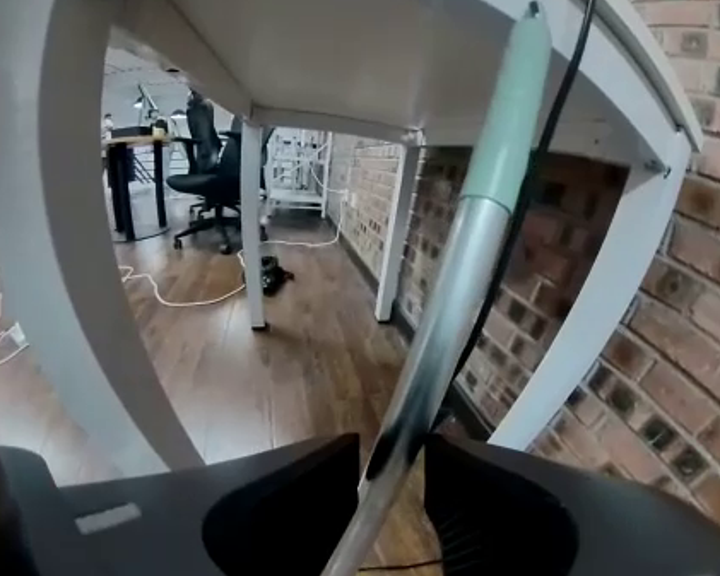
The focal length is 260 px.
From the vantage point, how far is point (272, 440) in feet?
1.840

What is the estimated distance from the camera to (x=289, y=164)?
9.411 feet

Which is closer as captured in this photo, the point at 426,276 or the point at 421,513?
the point at 421,513

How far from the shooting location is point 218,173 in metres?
1.523

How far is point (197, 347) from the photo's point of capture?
0.820m

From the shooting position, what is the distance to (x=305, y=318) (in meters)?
1.051

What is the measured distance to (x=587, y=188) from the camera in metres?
0.320

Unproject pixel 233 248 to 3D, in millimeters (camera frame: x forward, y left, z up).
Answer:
(1700, 862, 273)

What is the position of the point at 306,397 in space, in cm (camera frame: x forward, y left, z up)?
(69.3, 15.5, -30.7)

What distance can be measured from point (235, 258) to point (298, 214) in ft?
4.656

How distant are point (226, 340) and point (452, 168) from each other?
930mm

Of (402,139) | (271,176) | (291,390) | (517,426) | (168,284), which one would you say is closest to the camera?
(517,426)

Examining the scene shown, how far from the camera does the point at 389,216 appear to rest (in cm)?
114.1

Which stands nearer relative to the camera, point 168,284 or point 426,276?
point 426,276

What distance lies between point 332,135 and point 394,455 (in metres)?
2.914

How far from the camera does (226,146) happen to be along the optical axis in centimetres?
146.7

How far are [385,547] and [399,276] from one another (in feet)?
2.872

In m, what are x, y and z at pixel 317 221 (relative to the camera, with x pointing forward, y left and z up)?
(2.626, 0.440, 0.681)

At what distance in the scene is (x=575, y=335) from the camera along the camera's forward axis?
26.8cm

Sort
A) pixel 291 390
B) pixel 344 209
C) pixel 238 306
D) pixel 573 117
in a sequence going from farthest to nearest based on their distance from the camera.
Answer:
pixel 344 209 > pixel 238 306 > pixel 291 390 > pixel 573 117

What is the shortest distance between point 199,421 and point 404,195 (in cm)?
91.9

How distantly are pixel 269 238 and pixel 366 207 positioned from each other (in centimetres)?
92.8
